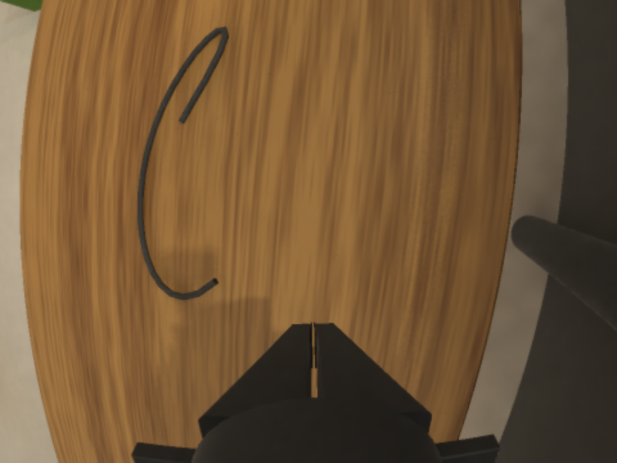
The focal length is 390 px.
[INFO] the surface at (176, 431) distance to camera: 13.5 in
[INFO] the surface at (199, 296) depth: 12.1 in
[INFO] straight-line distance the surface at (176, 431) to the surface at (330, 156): 11.9 in
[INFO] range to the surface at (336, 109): 10.2 in
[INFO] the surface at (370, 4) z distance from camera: 9.5 in
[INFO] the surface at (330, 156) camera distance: 10.4 in
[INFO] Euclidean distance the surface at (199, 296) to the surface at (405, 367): 6.7 in
